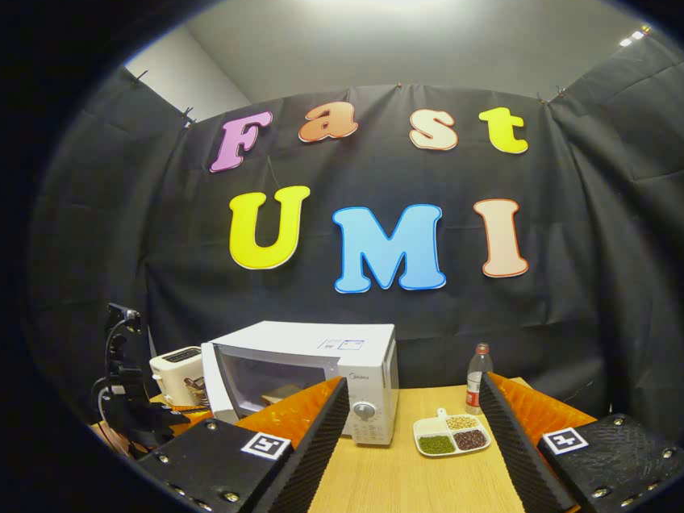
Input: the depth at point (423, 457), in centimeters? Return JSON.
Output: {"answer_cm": 33.5}
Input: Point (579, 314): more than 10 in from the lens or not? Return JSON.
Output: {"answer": true}
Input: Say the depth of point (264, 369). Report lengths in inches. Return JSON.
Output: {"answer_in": 25.4}
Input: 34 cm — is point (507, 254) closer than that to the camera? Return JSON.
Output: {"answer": false}
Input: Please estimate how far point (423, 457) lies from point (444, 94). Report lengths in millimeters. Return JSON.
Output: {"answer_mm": 1360}
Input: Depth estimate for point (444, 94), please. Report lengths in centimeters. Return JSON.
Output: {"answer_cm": 84.1}
